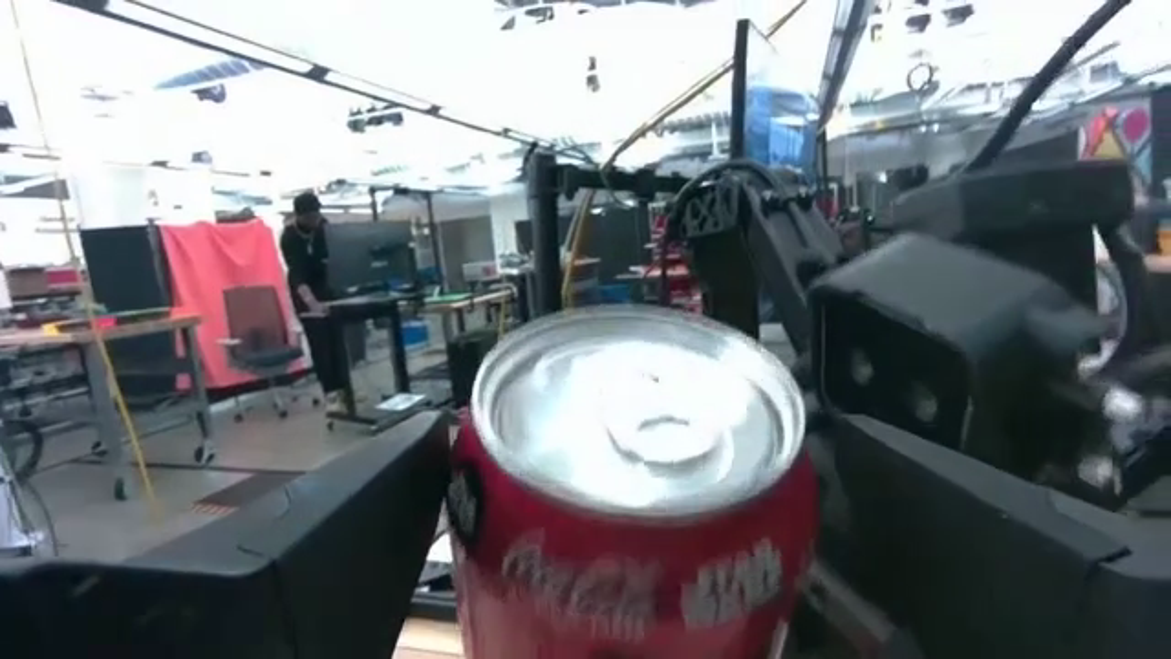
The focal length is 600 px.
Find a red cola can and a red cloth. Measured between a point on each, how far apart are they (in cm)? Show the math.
Red cola can: at (632, 495), depth ≈ 8.2 cm
Red cloth: at (222, 255), depth ≈ 449.6 cm
Gap across the image ≈ 289.1 cm
Depth gap = 449.6 − 8.2 = 441.4 cm
Total distance = √(gap across the image² + depth gap²) = √(289.1² + 441.4²) = 527.6 cm
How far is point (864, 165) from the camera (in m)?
4.54
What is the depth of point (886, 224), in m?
0.22
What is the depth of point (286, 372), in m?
4.76
